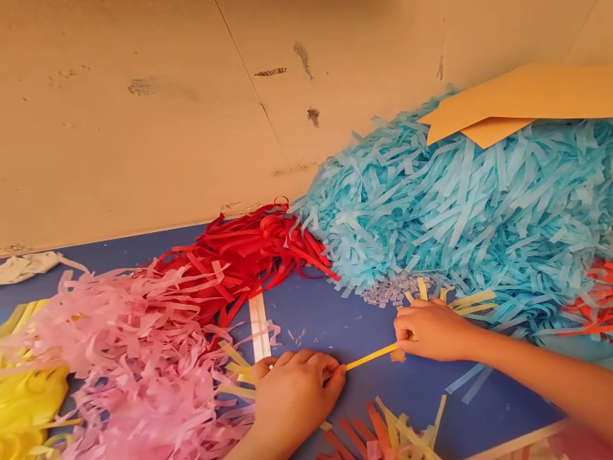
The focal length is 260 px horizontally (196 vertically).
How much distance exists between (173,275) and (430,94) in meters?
0.547

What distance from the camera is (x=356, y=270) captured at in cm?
42.9

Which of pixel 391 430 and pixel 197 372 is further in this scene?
pixel 197 372

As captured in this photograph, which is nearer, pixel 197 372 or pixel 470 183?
pixel 470 183

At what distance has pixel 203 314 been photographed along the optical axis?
1.451 ft

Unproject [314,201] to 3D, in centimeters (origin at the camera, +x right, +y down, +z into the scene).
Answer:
(1.9, -6.4, 47.9)

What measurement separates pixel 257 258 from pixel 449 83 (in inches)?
19.47

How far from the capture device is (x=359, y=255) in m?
0.412

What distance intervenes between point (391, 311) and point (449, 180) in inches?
10.43

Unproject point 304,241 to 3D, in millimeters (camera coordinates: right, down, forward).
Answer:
(1, 27, 485)

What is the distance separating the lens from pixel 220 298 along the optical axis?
1.441ft

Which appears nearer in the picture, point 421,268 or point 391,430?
point 391,430

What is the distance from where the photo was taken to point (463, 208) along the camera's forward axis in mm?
286

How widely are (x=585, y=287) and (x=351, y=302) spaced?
342 millimetres

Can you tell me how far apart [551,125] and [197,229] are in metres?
0.640

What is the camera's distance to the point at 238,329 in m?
0.425

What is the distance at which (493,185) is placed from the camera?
0.263 meters

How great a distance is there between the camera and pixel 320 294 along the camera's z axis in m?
0.430

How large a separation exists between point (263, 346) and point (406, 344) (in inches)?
8.08

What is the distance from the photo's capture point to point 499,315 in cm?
31.2

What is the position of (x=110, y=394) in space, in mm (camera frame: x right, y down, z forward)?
(-230, 270, 386)
